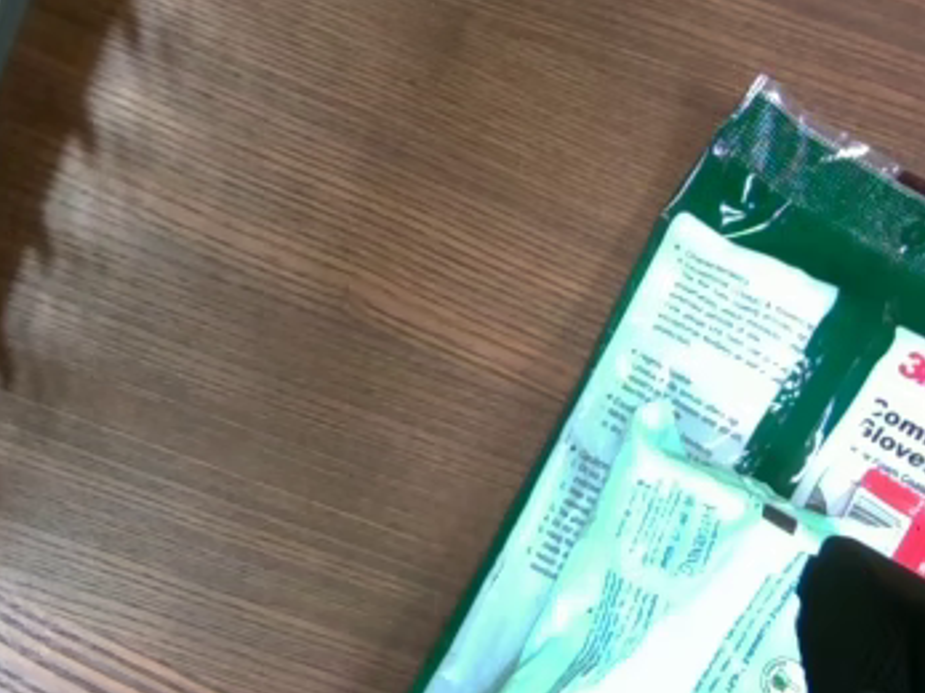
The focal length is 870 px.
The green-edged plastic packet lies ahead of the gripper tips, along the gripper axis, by 0.149 m.
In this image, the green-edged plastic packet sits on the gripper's right.
